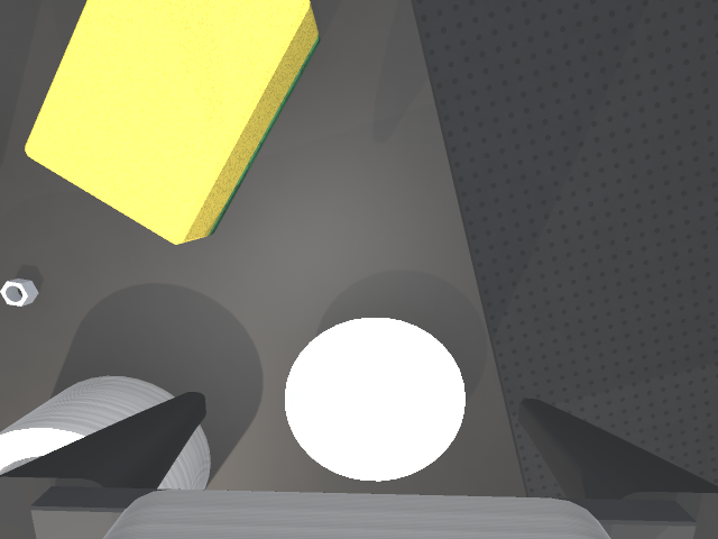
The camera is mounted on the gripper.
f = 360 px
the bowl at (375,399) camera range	20.7 cm.
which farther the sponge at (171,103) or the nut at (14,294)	The nut.
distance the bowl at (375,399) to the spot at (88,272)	17.2 cm.
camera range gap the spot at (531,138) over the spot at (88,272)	68.3 cm.
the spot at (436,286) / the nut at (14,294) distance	23.0 cm.
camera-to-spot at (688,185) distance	89.8 cm.
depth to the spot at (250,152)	17.2 cm.
